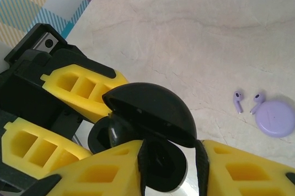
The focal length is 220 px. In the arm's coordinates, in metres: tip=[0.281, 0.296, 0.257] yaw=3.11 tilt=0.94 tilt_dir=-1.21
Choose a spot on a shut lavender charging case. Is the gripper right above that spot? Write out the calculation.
Shut lavender charging case: at (275, 117)
Where the gripper would land: (174, 151)
Error right in the image ≈ 0.034 m
Error up in the image ≈ 0.044 m
Image right, in the arm's axes = (cos(yaw), sin(yaw)) = (cos(3.11), sin(3.11)) = (-1.000, 0.032)
Image up, in the arm's axes = (-sin(yaw), cos(yaw)) = (-0.032, -1.000)
Move = error right * image right + error up * image up = 0.034 * (-1.000, 0.032) + 0.044 * (-0.032, -1.000) = (-0.035, -0.043) m
New position = tip + move = (0.281, 0.296) + (-0.035, -0.043) = (0.246, 0.253) m
Distance to move = sqrt((-0.035)^2 + (-0.043)^2) = 0.055 m
Lined up (within 0.02 m)? 0.055 >= 0.02, so no
